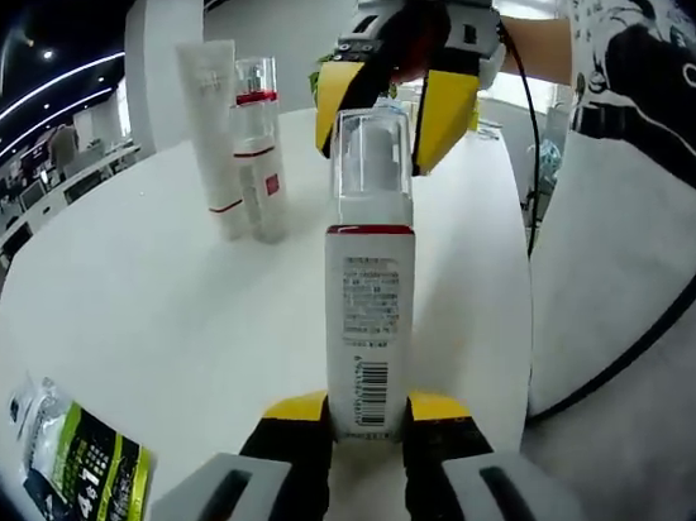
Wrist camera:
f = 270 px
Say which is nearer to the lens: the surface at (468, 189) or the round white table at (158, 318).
round white table at (158, 318)
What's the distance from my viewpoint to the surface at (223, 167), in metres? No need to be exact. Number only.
0.20
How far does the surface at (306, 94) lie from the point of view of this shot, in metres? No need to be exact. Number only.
2.29
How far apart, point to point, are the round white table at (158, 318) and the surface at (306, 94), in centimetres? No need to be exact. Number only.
275
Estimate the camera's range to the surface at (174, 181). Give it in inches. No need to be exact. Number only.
17
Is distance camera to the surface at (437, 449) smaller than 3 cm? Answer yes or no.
no
